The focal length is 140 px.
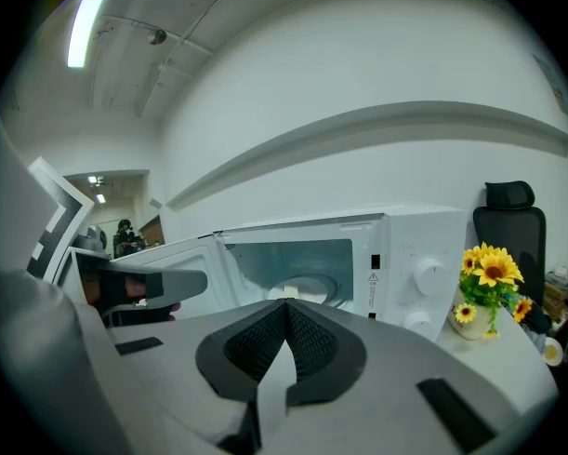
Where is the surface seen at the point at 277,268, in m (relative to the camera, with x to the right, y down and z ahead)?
(-0.025, 0.158, 0.530)

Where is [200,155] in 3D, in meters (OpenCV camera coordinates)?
(-0.854, -0.727, 1.225)

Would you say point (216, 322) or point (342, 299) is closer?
point (216, 322)

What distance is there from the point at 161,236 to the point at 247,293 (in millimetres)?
3001

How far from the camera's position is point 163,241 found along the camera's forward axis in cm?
227.1

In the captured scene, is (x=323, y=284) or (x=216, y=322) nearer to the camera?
(x=216, y=322)

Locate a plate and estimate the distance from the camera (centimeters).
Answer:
(301,288), 38.8 centimeters

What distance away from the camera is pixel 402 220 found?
123 mm

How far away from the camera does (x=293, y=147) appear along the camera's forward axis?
36.07 inches

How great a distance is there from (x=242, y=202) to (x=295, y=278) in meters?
0.984

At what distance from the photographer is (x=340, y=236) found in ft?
0.629

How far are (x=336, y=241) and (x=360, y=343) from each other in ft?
1.412

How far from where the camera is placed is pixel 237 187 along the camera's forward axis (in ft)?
4.067

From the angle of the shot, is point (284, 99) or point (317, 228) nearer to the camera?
point (317, 228)

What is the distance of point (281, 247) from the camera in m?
0.556

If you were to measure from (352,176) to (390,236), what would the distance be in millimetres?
777

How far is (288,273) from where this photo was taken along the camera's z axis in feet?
1.653

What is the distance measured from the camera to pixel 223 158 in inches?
41.79
